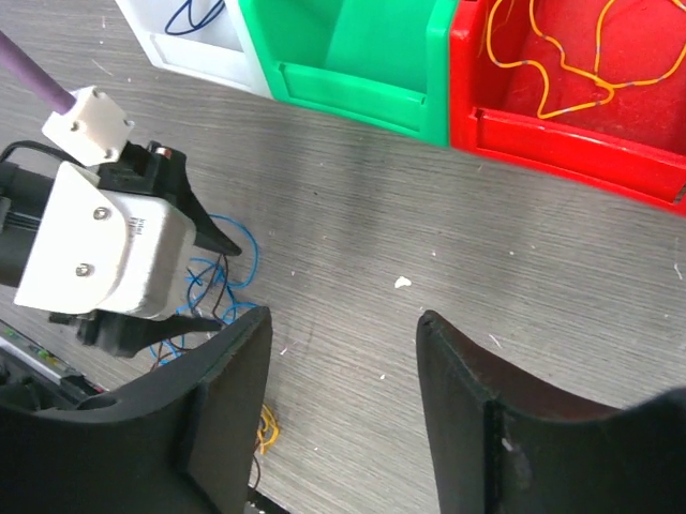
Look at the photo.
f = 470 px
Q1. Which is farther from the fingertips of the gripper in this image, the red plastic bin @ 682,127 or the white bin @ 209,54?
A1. the white bin

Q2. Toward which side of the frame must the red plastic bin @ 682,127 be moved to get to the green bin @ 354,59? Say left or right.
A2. left

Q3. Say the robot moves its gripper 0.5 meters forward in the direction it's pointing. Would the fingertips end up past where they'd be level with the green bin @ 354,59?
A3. yes

